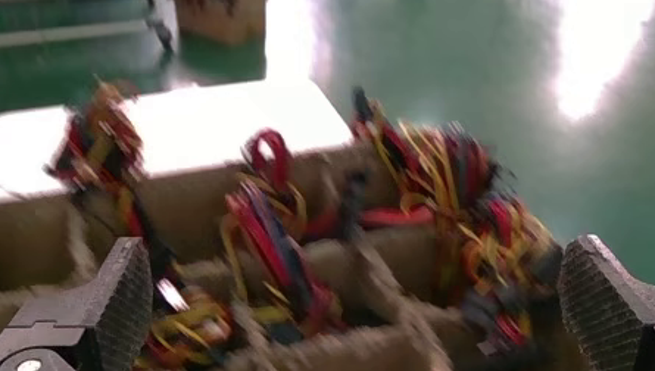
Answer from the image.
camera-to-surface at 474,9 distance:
3726 millimeters
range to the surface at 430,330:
376 millimeters
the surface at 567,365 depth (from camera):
389 millimeters
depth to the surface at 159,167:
948 millimeters
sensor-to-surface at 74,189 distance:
440 millimeters
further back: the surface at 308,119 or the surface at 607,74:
the surface at 607,74
